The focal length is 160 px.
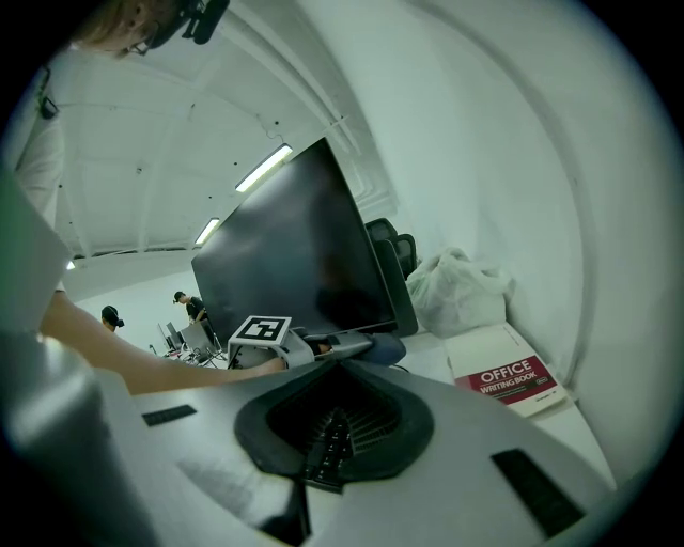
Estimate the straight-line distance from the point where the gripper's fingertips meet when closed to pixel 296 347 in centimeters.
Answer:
6.9

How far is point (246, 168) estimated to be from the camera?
2.438m

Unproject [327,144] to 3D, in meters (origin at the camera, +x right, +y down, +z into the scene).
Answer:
(-0.024, -0.242, 0.237)

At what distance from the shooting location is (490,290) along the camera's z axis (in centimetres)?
27.6

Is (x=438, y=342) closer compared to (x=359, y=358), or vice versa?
(x=359, y=358)

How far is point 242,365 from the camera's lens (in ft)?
0.521

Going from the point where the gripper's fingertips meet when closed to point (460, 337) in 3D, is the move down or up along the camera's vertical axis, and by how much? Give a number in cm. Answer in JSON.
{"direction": "down", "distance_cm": 6.6}

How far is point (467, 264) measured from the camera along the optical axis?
1.081 feet

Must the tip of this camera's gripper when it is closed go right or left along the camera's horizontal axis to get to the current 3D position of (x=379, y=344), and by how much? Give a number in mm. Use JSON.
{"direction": "right", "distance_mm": 64}

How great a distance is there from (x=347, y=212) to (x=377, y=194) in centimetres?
310.4

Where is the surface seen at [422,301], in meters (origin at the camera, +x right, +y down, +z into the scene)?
(0.203, 0.052, 0.376)

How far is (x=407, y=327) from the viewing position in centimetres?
35.8

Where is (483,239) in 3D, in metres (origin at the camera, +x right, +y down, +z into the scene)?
(0.392, -0.113, 0.354)

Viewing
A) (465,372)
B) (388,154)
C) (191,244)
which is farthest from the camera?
(191,244)

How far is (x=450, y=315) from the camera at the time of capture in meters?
0.308

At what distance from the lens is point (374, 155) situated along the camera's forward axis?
2.535 meters

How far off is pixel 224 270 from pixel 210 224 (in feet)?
11.739

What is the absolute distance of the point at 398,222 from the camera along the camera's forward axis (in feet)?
9.521

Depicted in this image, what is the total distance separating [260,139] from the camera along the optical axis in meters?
1.964

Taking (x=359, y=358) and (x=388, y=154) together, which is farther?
(x=388, y=154)

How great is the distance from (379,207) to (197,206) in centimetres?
397.8

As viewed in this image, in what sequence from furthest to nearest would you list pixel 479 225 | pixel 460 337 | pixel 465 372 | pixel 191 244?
pixel 191 244, pixel 479 225, pixel 460 337, pixel 465 372

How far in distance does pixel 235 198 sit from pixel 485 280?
435.4 cm

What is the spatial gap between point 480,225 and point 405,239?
26.76 inches

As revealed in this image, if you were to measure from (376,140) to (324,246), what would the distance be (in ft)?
8.421

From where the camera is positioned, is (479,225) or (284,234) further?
(479,225)

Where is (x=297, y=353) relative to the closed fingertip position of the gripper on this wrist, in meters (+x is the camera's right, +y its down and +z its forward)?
(-0.037, 0.021, 0.048)
